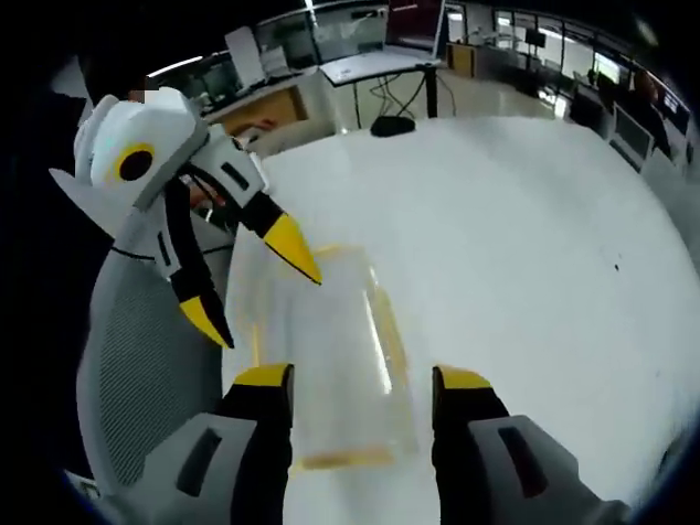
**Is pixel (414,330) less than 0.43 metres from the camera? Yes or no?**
Yes.

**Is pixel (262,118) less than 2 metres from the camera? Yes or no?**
Yes.

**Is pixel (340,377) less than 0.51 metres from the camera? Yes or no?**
Yes.

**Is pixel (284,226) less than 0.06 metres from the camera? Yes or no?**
No.

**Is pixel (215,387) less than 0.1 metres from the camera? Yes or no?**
No.

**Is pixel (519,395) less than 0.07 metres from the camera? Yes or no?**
No.

